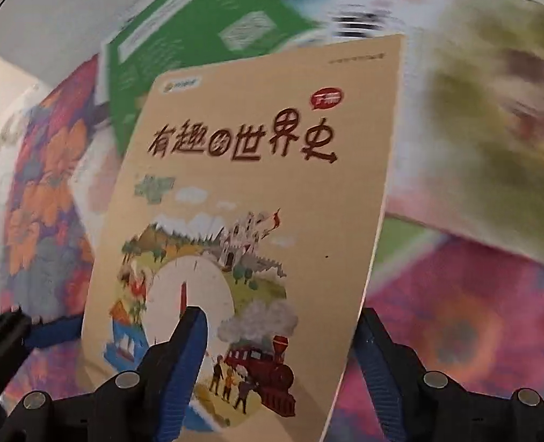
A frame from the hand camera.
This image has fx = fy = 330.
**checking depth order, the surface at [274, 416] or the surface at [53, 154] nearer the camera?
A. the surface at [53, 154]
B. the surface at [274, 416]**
B

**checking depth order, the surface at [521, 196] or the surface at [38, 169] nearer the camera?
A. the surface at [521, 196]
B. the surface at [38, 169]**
A

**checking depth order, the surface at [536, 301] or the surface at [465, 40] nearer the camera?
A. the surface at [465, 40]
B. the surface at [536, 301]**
B

